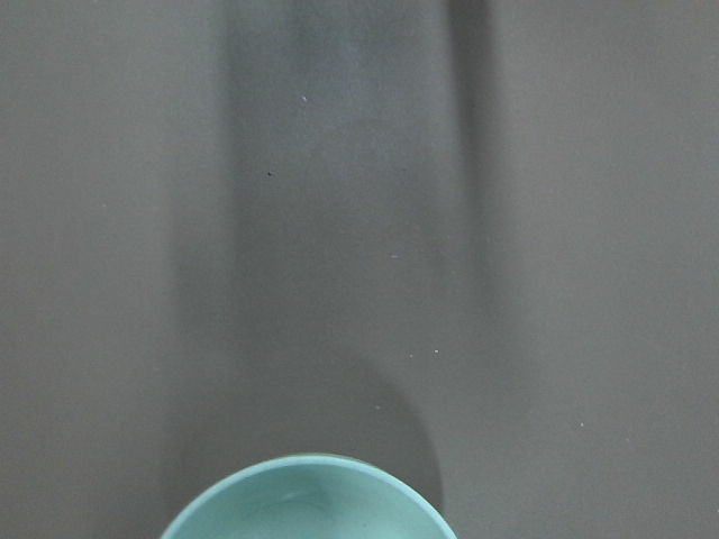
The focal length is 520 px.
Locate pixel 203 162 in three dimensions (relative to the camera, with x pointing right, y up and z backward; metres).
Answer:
(-0.082, 0.055, -0.271)

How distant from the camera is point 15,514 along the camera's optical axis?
0.825 ft

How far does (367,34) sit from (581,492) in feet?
0.867

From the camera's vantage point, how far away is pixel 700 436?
0.267m

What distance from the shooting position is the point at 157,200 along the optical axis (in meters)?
0.268

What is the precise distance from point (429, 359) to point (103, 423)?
166 mm

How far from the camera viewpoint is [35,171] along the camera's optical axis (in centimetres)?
26.7

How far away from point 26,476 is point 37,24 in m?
0.233

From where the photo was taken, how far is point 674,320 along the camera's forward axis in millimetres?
273

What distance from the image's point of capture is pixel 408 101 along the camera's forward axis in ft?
0.913

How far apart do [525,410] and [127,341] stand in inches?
8.05

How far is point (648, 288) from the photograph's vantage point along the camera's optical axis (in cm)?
27.4

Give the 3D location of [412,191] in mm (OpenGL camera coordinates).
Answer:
(27, 40, -274)

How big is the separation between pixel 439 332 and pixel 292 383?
79 mm

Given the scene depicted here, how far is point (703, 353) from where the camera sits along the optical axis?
0.272 m

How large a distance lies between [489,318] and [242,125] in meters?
0.164

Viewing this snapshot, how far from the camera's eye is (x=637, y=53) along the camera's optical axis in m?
0.285

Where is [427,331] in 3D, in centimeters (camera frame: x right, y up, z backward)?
(3.4, -3.3, -26.7)
